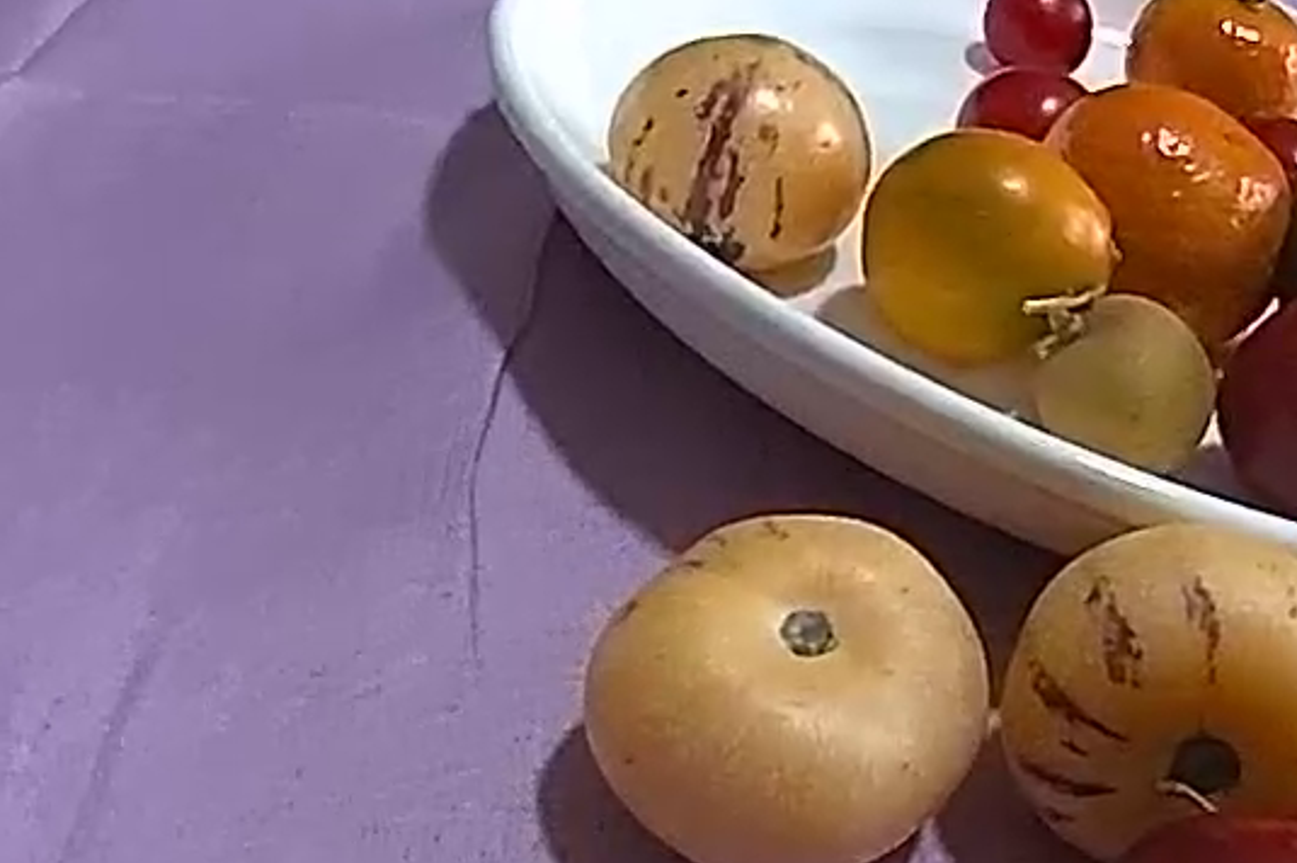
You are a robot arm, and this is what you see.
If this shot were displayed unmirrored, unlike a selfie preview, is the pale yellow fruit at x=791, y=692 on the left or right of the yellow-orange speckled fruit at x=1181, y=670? left
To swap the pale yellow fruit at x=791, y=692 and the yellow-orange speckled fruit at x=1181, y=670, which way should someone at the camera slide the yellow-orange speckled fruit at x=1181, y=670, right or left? left
